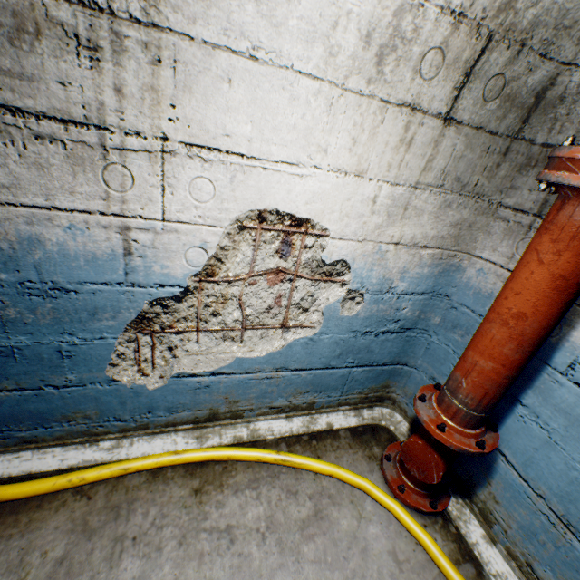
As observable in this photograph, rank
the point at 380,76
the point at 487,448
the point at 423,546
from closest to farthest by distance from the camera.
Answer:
the point at 380,76, the point at 487,448, the point at 423,546

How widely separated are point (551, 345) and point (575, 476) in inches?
24.7

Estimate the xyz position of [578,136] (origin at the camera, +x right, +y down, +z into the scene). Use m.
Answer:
(1.42, -0.76, 1.43)

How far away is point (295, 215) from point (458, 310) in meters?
1.38

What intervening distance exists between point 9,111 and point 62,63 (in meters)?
0.25

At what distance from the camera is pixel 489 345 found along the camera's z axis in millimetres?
1502

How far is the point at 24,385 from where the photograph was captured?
1.51 metres

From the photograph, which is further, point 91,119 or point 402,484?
point 402,484

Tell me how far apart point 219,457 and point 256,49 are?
2255 millimetres

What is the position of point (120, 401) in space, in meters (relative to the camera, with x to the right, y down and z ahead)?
(-1.02, 0.67, 1.74)

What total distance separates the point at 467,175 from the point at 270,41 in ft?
4.09

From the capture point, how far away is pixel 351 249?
65.9 inches

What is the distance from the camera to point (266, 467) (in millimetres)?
2031

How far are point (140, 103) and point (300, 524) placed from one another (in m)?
2.32

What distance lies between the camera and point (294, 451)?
2170mm

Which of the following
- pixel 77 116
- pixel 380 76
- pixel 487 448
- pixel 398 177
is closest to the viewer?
pixel 77 116

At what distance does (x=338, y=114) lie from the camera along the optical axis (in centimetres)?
129

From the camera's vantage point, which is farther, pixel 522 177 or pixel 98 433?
pixel 98 433

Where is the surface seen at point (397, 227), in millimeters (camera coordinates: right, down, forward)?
(626, -362, 1689)

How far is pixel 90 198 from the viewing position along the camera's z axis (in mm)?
1186

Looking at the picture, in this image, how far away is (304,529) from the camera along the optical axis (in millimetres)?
1748

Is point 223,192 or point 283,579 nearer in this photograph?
point 223,192

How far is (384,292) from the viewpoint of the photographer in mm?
1915
